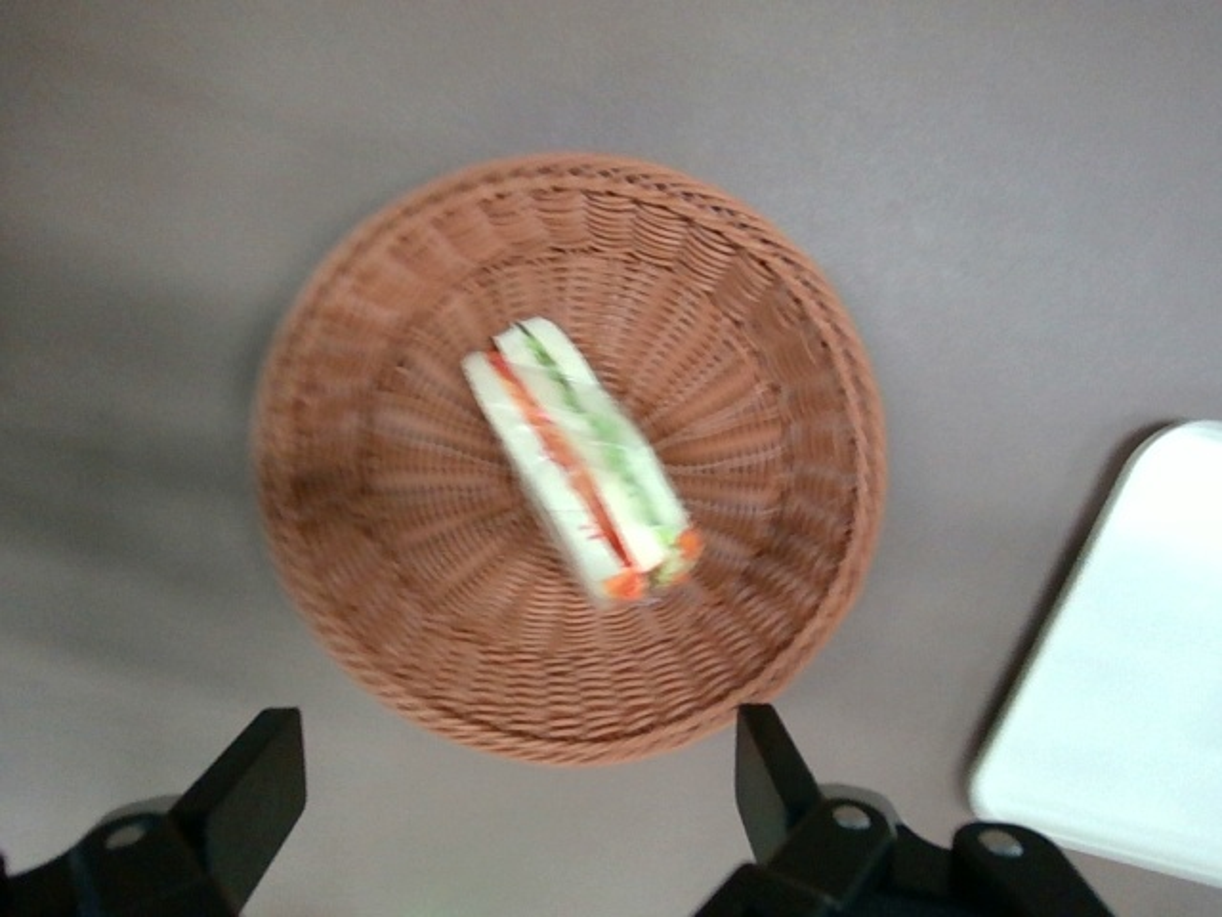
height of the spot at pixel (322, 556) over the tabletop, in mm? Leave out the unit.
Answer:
41
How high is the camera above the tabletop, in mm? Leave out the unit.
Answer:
382
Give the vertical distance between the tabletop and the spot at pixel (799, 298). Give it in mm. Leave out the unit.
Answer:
53
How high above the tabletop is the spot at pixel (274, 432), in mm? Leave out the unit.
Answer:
51
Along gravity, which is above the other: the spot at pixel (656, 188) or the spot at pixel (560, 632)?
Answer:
spot at pixel (656, 188)
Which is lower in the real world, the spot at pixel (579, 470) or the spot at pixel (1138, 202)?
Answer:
spot at pixel (1138, 202)
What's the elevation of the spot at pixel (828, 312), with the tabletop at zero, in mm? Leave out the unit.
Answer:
51
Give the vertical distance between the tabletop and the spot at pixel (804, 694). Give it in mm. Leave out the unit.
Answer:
0
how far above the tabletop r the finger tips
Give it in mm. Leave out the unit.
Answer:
238
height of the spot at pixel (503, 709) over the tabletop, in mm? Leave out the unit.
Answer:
40
